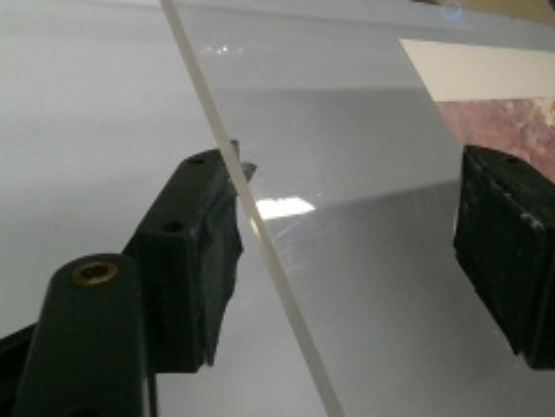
the spot at pixel [74, 190] depth	14.5 cm
depth of the spot at pixel [226, 362]	14.4 cm
depth at the spot at pixel [5, 402]	6.7 cm
distance camera to the spot at pixel [120, 5]	18.5 cm
the spot at pixel [70, 180] camera depth	14.6 cm
